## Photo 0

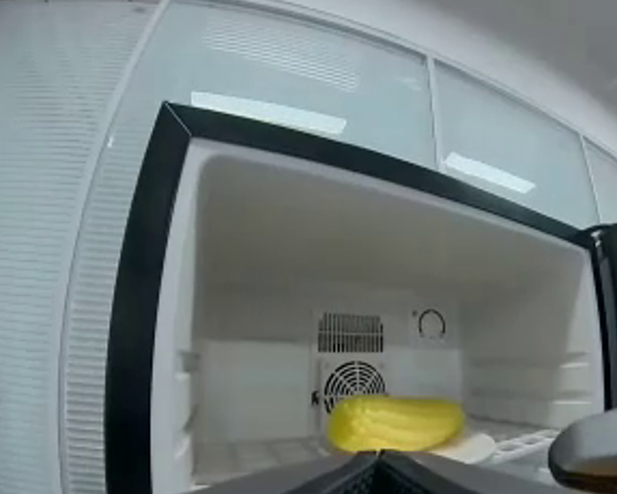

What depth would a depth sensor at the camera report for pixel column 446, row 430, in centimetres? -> About 22.1 centimeters
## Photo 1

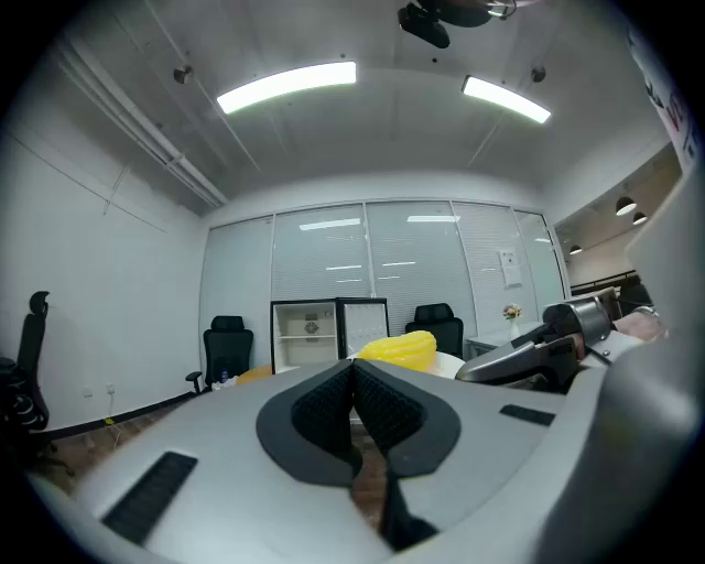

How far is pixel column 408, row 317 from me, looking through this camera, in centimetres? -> About 152.3 centimeters
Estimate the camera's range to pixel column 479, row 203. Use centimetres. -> About 178.0 centimeters
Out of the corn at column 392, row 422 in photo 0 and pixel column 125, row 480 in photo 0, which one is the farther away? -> The corn at column 392, row 422 in photo 0
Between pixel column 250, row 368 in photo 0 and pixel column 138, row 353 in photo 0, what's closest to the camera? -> Pixel column 138, row 353 in photo 0
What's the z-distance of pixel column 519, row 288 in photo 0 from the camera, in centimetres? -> About 32.4 centimeters
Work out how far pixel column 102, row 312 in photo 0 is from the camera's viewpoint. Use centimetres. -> About 72.4 centimeters
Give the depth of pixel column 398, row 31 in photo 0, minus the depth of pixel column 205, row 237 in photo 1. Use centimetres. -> -50.1 centimeters
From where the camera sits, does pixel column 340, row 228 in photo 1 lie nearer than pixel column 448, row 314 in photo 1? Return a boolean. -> False
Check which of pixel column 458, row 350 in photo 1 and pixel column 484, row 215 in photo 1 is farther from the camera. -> Pixel column 484, row 215 in photo 1
